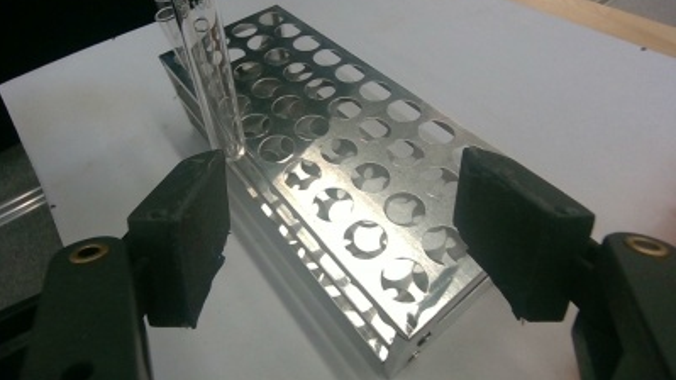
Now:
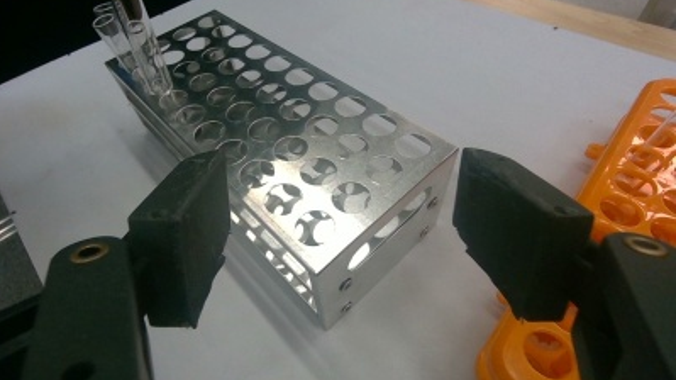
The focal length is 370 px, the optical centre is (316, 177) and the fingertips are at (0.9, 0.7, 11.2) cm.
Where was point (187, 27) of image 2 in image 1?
[247, 23]
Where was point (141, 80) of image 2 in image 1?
[196, 78]
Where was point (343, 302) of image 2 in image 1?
[409, 351]
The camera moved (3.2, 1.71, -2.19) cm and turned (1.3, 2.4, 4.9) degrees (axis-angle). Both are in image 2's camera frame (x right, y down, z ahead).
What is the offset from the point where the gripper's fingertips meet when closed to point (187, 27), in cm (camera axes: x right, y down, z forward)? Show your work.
Same point in image 1: (247, 23)
Lens distortion: small
Without the rotation = (247, 23) rotated by (-1.3, -2.4, -4.9) degrees = (219, 38)
Shift in x = 219 - 187 = 32 px
Pixels from centre = 219 - 316 = -97 px
Depth = (focal length · move right - pixels from centre · move ahead) / shift = (370 · 3.2 - (-97) · (-2.19)) / 32 = (1184 - 212.43) / 32 = 971.57 / 32 = 30.4 cm
Right of the camera = (x - centre x) · depth / focal length = (187 - 316) · 30.4 / 370 = -10.6 cm
Down from the camera = (y - centre y) · depth / focal length = (27 - 177) · 30.4 / 370 = -12.3 cm
Offset = (right, down, depth) - fingertips = (-10.6, -12.3, 30.4) - (0.9, 0.7, 11.2) = (-11.5, -13.0, 19.2) cm
Would closing now pinch that exact spot? no
